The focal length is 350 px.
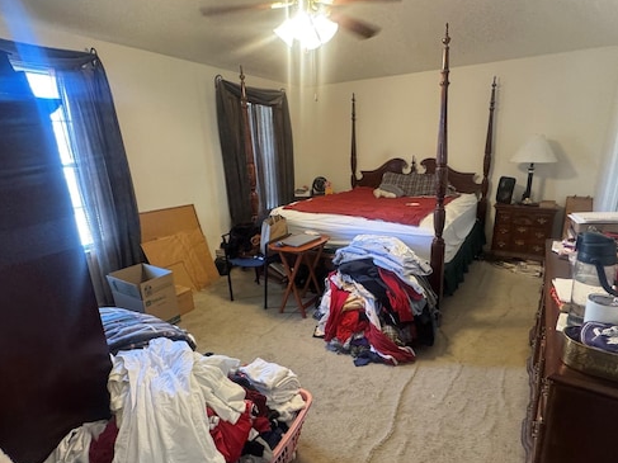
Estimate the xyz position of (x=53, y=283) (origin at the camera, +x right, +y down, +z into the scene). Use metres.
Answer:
(-0.61, 0.13, 0.90)

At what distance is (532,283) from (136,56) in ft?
13.7

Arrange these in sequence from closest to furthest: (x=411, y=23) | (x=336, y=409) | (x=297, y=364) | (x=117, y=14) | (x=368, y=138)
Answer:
1. (x=336, y=409)
2. (x=297, y=364)
3. (x=117, y=14)
4. (x=411, y=23)
5. (x=368, y=138)

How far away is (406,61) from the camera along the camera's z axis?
4032mm

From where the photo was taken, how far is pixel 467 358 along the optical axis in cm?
216

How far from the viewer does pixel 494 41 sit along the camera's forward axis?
335cm

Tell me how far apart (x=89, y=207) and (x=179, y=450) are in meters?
2.52

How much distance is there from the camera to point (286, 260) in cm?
295

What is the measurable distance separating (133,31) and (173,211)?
1546 millimetres

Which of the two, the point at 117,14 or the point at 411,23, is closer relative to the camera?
the point at 117,14

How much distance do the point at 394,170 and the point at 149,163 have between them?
2892mm

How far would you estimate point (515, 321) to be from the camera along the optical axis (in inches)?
99.8

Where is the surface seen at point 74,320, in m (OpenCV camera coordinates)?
(-0.60, 0.23, 0.96)

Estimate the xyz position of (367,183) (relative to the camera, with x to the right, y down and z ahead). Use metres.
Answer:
(0.85, -0.67, 4.88)

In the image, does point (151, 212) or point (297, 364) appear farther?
point (151, 212)

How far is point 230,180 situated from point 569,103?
3.79 meters

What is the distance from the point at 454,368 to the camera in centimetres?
207

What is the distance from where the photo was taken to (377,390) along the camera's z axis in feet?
6.40

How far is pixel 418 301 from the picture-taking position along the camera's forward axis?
221 cm

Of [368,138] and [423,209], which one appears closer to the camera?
[423,209]

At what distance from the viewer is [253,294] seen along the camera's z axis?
338cm

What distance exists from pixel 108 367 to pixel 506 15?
12.2 ft

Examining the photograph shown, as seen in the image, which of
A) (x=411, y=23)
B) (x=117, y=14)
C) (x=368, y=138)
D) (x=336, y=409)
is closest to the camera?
(x=336, y=409)
